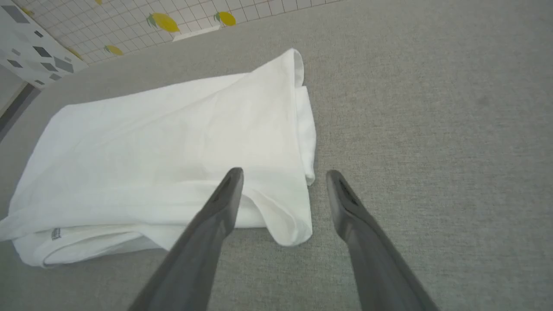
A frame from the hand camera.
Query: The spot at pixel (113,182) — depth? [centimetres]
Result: It's 19.9 centimetres away.
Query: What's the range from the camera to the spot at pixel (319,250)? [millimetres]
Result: Somewhere near 146 millimetres.
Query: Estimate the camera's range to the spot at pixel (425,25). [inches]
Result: About 8.9 inches.
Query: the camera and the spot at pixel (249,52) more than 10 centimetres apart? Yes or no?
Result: yes
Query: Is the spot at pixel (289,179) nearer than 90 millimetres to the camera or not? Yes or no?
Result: no
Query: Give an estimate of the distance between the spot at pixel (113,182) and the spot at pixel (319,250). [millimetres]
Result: Around 196 millimetres, point to point.
